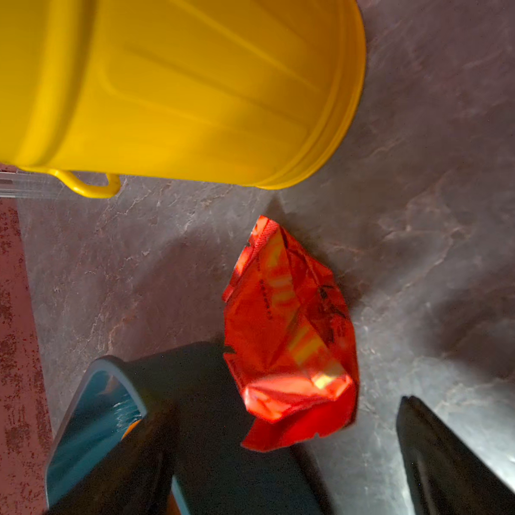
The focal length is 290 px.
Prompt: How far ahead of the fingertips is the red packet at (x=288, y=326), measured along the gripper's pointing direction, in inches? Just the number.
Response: 0.9

